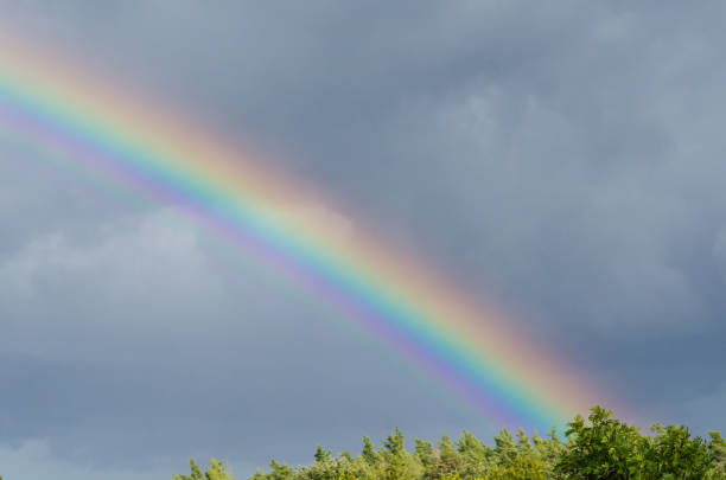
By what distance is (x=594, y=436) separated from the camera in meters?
37.5

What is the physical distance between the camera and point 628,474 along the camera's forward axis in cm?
3641

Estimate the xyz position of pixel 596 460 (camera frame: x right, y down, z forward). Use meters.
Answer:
(12.23, 11.57, 37.50)

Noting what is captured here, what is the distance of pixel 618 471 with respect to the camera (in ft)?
120

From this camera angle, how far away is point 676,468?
120ft

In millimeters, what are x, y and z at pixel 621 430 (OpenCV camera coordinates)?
(14198, 10510, 39344)

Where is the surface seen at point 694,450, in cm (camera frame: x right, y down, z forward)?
(1688, 1075, 3641)

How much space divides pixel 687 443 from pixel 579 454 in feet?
17.8

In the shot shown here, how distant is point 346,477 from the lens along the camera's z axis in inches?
3061

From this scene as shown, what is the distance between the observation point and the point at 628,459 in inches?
1411

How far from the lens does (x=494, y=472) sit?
69.4 metres

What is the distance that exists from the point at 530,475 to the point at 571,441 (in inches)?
1232

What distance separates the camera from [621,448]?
120 feet

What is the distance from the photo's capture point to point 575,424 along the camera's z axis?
125ft

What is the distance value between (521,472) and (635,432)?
29494 millimetres
